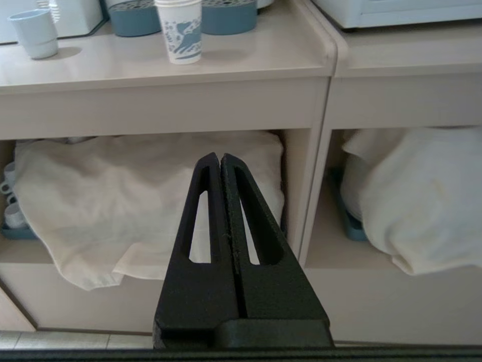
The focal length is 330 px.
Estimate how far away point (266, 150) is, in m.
0.80
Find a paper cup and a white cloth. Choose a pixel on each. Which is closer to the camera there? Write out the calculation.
Paper cup: pixel (182, 51), depth: about 51.0 cm
White cloth: pixel (101, 187), depth: about 82.0 cm
Comparison: 51.0 < 82.0
Answer: paper cup
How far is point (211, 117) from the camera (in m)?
0.54
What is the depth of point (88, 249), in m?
0.87
